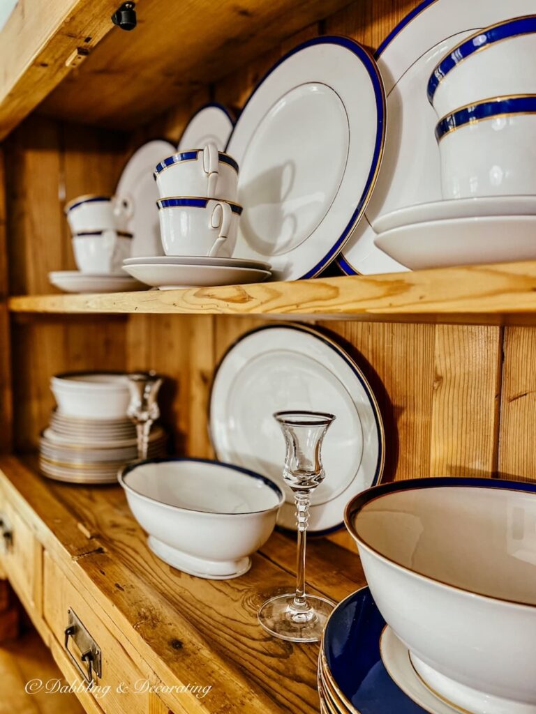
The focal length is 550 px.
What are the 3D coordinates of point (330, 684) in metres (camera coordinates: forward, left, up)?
(0.51, -0.06, -0.30)

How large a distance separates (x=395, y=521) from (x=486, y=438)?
0.66 ft

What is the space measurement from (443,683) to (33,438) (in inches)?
52.9

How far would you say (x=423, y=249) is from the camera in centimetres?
45

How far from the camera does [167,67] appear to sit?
115 cm

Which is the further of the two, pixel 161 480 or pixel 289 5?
pixel 161 480

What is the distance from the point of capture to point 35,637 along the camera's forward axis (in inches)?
59.9

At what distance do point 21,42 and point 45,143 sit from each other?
1.92 ft

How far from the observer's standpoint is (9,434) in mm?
1496

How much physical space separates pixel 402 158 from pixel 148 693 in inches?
30.3

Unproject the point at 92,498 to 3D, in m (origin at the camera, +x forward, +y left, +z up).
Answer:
(1.19, 0.38, -0.31)

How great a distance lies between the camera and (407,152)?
0.76 m

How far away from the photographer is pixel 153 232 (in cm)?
137

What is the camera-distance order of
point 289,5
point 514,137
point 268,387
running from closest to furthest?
point 514,137, point 289,5, point 268,387

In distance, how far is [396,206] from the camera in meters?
0.76

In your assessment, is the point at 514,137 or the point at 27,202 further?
the point at 27,202

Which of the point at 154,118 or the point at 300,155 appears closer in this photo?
the point at 300,155

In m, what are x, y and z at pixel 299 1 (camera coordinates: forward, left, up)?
(0.87, -0.05, 0.56)

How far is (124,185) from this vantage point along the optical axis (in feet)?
5.02

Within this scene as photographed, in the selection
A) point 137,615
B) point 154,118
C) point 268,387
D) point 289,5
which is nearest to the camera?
point 137,615

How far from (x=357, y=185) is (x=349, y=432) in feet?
1.26

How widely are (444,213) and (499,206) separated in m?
0.04

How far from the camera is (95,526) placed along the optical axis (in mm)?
1042
